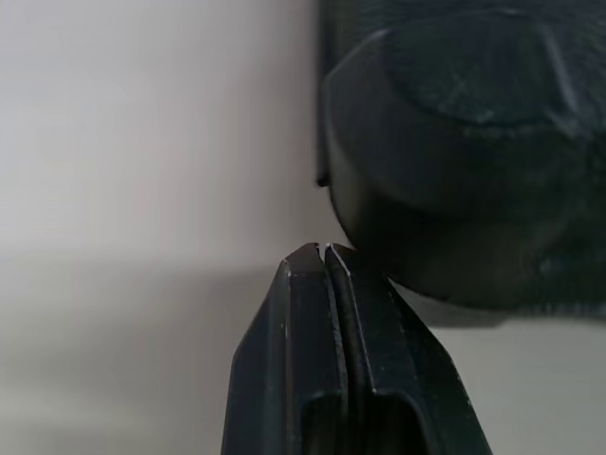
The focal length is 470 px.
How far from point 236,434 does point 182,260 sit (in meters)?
0.063

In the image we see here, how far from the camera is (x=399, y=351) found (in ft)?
0.213

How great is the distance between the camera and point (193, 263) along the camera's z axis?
0.111 metres

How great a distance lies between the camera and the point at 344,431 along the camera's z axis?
0.063 meters

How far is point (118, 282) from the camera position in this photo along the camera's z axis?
11.4cm

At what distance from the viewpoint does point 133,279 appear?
11.4 centimetres

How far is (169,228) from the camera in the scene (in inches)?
4.63

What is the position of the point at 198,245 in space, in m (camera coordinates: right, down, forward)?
(-0.025, 0.004, 0.113)

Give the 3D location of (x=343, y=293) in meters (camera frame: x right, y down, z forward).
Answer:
(0.006, 0.010, 0.074)

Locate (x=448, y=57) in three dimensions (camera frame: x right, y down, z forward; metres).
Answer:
(0.020, -0.023, 0.066)

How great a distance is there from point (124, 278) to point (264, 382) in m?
0.067

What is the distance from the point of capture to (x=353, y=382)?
0.063 m

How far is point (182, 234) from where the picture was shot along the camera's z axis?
11.6 centimetres

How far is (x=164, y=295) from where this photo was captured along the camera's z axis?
0.359ft
